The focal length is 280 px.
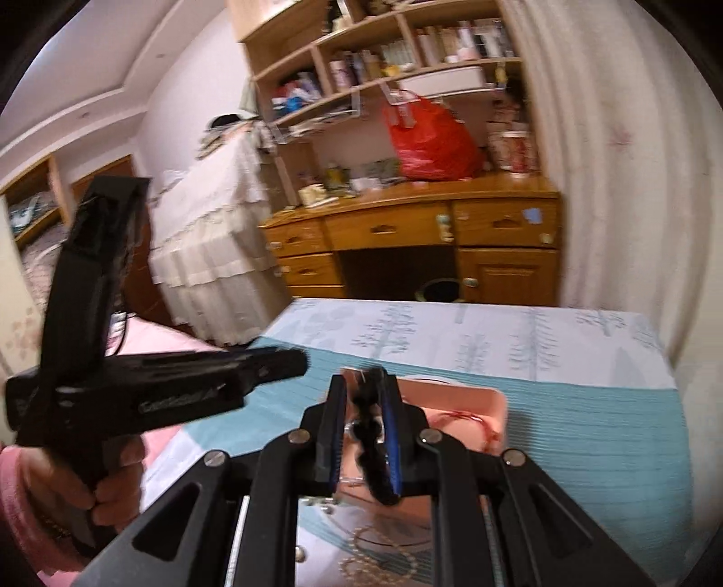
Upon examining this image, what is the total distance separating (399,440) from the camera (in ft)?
0.238

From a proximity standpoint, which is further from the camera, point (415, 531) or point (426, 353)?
point (426, 353)

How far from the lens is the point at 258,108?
103.3cm

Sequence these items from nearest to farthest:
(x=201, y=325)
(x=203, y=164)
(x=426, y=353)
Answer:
(x=426, y=353) < (x=203, y=164) < (x=201, y=325)

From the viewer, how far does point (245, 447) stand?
29.5 cm

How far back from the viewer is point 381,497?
105mm

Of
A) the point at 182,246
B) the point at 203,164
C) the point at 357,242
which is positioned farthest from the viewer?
the point at 182,246

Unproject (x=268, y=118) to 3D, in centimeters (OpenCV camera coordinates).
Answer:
(-46.7, -95.4, 106.8)

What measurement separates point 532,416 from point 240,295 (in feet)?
4.767

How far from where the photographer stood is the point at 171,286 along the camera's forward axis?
1829mm

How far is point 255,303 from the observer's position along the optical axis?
53.57 inches

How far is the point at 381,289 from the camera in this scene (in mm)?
1391

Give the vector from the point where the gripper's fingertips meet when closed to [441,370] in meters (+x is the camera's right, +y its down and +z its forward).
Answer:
(0.095, 0.036, 0.195)

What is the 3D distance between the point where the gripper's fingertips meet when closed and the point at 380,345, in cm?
26.7

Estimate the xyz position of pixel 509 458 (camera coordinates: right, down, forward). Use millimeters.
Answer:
(40, 41, 60)

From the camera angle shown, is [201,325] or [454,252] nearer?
[454,252]

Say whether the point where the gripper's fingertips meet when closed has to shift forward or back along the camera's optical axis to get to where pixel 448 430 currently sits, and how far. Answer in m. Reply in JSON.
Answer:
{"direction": "forward", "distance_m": 0.121}

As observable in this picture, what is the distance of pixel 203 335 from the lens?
6.170ft

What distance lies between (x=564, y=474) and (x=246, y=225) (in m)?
1.423

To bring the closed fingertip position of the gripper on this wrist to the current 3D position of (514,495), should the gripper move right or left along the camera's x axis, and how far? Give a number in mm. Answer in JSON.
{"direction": "right", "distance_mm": 35}

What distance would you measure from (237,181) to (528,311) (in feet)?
4.459

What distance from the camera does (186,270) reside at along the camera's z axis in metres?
1.550

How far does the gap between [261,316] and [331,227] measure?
0.652m

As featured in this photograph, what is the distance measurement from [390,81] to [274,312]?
122.2cm

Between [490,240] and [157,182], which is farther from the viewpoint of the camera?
[157,182]

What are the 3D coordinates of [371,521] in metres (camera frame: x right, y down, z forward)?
(0.008, 0.188, 0.193)

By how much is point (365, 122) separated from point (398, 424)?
148.6 centimetres
